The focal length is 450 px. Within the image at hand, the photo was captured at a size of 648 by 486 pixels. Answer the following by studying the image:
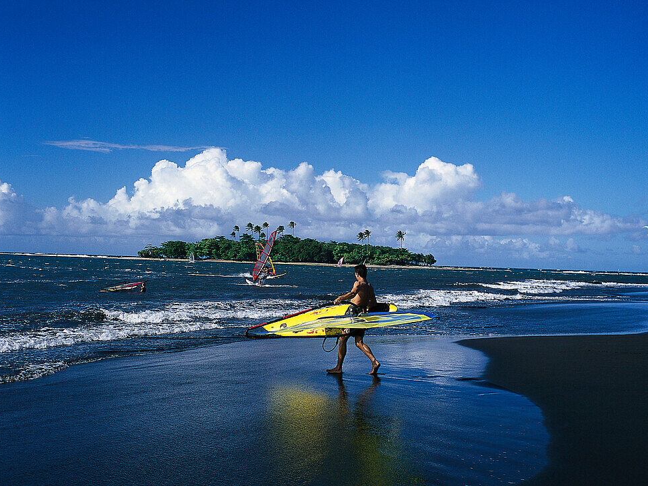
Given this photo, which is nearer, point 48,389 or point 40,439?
point 40,439

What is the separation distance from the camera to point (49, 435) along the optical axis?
5162 mm

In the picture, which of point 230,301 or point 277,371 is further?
point 230,301

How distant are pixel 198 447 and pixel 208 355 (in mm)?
5901

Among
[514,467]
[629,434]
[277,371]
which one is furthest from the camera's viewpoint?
[277,371]

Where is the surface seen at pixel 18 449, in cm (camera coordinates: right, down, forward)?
(-321, 217, 477)

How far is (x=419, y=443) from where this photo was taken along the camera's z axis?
16.1 feet

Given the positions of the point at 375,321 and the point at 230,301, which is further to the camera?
the point at 230,301

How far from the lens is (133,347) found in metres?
11.8

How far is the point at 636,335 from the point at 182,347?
13.0m

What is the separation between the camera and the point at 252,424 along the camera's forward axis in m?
5.50

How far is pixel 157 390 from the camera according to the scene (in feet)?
23.4

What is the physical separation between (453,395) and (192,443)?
392cm

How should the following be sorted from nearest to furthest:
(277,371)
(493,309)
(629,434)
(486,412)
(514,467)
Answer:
(514,467), (629,434), (486,412), (277,371), (493,309)

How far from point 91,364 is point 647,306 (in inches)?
1124

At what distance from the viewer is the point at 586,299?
1328 inches

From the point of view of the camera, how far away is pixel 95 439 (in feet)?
16.6

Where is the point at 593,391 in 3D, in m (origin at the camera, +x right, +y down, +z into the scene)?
(4.20, 2.31, 7.04)

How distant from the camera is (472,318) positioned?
65.2ft

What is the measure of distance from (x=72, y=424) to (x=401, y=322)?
18.9 ft

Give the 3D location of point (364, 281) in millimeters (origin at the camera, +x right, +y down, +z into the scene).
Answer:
(749, 711, 8394)

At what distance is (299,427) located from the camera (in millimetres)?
5371

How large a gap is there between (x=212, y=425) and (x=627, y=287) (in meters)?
69.9
